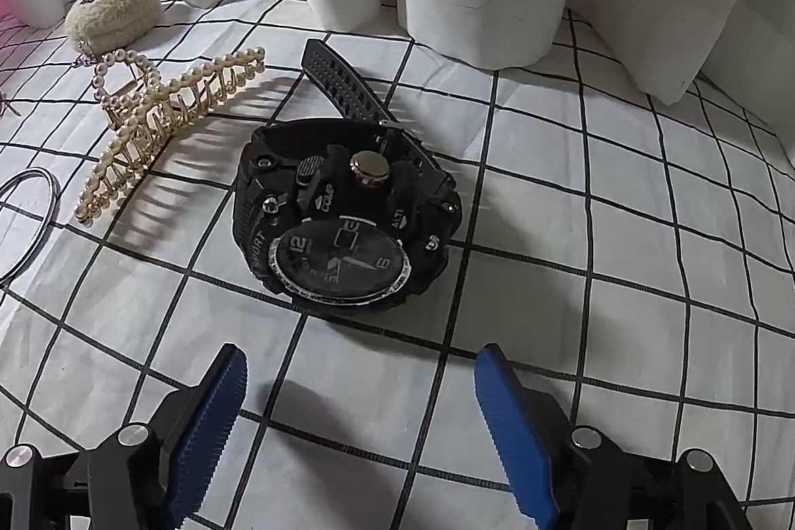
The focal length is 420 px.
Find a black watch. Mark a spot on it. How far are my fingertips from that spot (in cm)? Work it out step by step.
Where the fingertips would meet: pixel (363, 370), depth ≈ 12.9 cm
Black watch: pixel (345, 210), depth ≈ 9.6 cm
Forward = object depth - fingertip depth = 9.6 - 12.9 = -3.3 cm
Right of the fingertips ≈ -0.4 cm
Down from the fingertips ≈ -4.7 cm
Total distance = √(forward² + right² + down²) = √((-3.3)² + (-0.4)² + (-4.7)²) = 5.8 cm
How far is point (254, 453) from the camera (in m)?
0.113
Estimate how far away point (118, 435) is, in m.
0.069
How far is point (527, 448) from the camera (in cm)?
7.6
